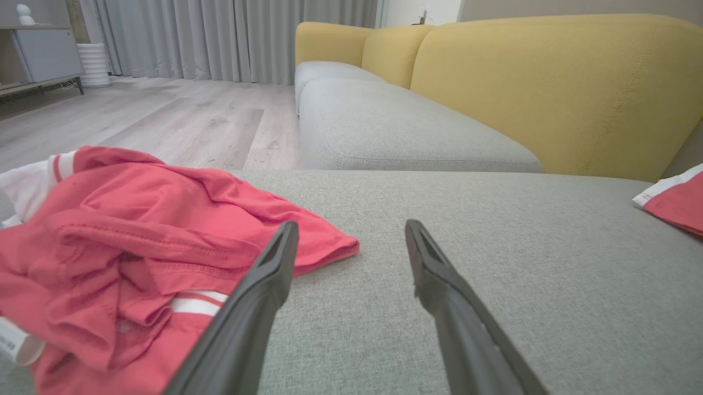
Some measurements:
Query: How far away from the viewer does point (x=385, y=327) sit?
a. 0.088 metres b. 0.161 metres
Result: b. 0.161 metres
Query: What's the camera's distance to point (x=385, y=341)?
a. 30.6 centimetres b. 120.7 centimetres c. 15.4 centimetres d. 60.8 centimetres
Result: c. 15.4 centimetres
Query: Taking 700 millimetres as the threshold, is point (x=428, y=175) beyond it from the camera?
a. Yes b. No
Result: b. No
